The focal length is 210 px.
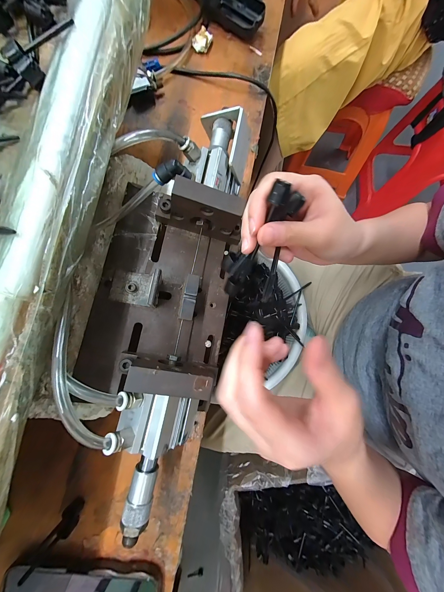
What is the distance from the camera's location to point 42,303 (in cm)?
15.7

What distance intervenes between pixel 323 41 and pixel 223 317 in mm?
634

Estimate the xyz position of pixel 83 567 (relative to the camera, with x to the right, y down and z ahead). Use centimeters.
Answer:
(-15.0, 29.7, 23.7)

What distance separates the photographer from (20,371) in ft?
0.485

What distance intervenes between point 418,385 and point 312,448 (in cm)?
16.0

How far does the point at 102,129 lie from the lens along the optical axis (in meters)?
0.184

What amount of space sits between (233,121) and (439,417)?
1.219 feet

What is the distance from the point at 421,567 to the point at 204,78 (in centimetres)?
65.0

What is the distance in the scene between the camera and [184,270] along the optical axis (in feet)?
0.861

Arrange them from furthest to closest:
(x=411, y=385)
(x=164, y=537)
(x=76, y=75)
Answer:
(x=164, y=537) → (x=411, y=385) → (x=76, y=75)

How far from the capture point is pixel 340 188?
0.993m

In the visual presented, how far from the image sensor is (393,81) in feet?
1.989

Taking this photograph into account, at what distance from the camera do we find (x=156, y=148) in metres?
0.342

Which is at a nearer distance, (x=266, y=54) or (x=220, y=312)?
(x=220, y=312)

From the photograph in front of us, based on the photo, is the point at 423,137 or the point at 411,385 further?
the point at 423,137

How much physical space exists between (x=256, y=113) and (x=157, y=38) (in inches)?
9.09

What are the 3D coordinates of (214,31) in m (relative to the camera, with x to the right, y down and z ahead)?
(-0.011, -0.463, 0.373)

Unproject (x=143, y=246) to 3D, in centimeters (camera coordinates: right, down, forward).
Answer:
(-9.2, -5.7, 25.3)

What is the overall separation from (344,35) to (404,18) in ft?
0.517

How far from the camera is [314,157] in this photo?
1168 millimetres

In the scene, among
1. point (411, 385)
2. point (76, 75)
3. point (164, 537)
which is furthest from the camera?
point (164, 537)

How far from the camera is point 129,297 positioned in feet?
0.784

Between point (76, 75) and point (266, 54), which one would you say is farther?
point (266, 54)
